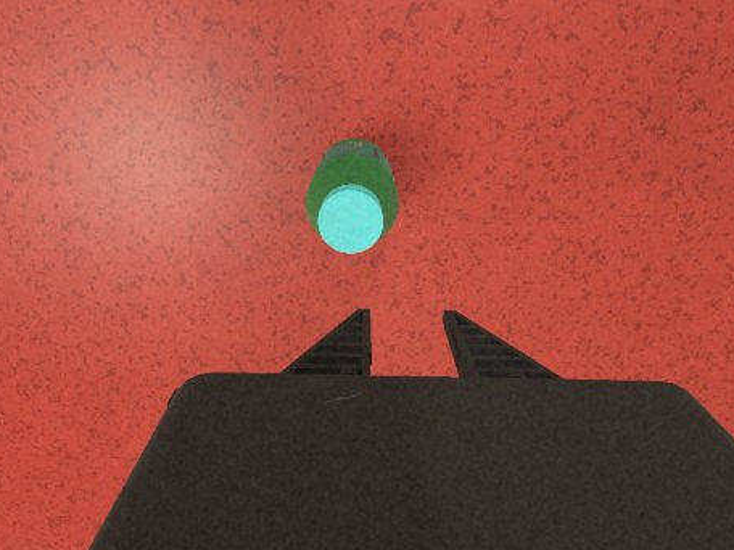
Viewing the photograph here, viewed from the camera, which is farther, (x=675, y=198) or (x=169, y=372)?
(x=169, y=372)

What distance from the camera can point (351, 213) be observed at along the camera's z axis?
22.9cm

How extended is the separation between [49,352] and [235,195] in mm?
199

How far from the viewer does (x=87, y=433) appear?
1.344ft

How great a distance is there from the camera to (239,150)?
323mm

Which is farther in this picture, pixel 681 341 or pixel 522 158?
pixel 681 341

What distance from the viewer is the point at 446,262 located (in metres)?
0.35

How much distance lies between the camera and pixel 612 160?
12.88 inches

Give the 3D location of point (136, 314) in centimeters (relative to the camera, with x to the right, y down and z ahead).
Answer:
(-17.2, 2.9, 36.8)

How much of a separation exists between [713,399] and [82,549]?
55.9 cm

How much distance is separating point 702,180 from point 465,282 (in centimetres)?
16.5

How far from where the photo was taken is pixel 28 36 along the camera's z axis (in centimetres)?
29.5

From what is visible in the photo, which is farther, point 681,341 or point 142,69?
point 681,341

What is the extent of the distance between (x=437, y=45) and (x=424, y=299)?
0.17m

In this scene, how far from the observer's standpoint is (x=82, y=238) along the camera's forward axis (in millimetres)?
345

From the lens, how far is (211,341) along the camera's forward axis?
1.237 feet

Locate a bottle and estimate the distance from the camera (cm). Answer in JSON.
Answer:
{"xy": [351, 201], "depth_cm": 22.7}

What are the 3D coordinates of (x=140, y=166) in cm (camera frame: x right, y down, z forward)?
(-14.9, -7.2, 32.6)
